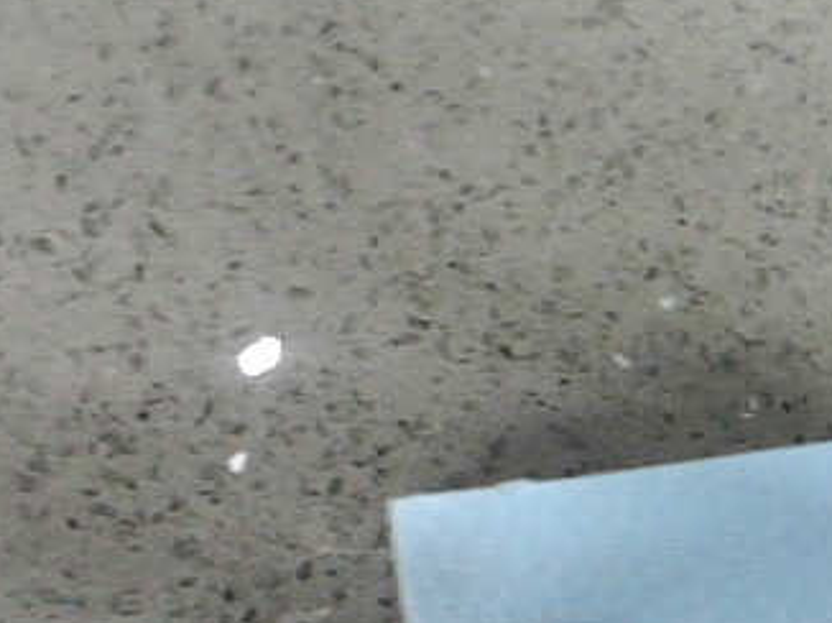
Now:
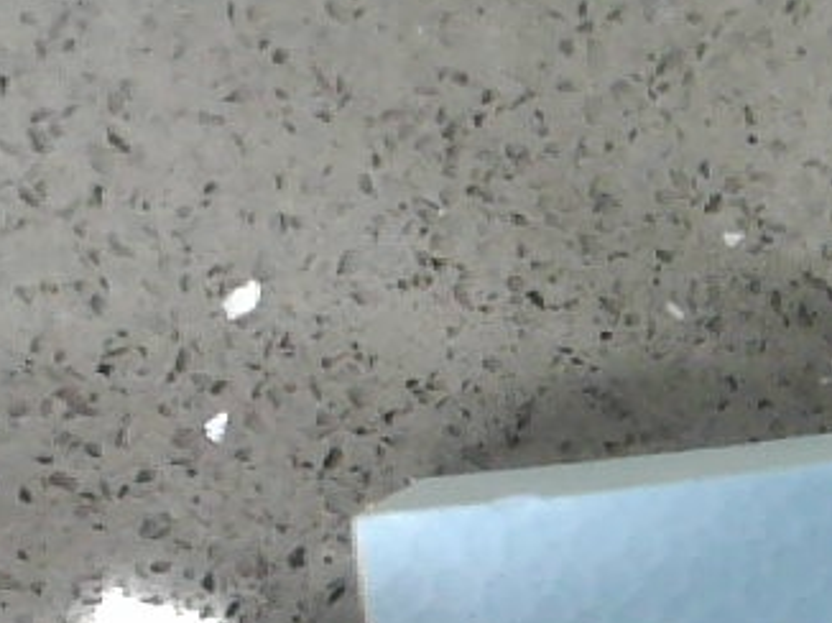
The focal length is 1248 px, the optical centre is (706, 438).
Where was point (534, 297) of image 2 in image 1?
[505, 351]
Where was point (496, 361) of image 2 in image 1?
[473, 404]
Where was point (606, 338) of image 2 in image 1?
[564, 383]
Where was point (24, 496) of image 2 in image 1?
[71, 524]
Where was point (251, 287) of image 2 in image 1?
[268, 346]
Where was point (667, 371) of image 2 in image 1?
[615, 410]
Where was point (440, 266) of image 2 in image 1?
[426, 327]
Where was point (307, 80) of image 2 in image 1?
[317, 177]
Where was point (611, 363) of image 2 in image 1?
[568, 404]
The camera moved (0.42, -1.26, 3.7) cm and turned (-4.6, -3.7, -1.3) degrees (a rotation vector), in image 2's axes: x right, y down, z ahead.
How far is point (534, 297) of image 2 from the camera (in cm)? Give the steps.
Same point in image 1: (505, 351)
Lens distortion: small
Corrected for the turn = (505, 351) rotated by (4.6, 3.7, 1.3) degrees = (589, 247)
Disparity in x = 589 - 534 = 55 px
Pixels from centre = 589 - 706 = -117 px
Depth = (focal length * move right - pixels from centre * move ahead) / disparity = (1248 * 0.42 - (-117) * 3.7) / 55 = (524.16 - (-432.9)) / 55 = 957.06 / 55 = 17.4 cm
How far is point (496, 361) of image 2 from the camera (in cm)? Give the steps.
Same point in image 1: (473, 404)
Lens distortion: small
Corrected for the turn = (473, 404) rotated by (4.6, 3.7, 1.3) degrees = (556, 300)
Disparity in y = 300 - 361 = -61 px
Pixels from centre = 300 - 438 = -138 px
Depth = (focal length * move down - pixels from centre * move ahead) / disparity = (1248 * (-1.26) - (-138) * 3.7) / (-61) = (-1572.48 - (-510.6)) / (-61) = -1061.88 / (-61) = 17.4 cm
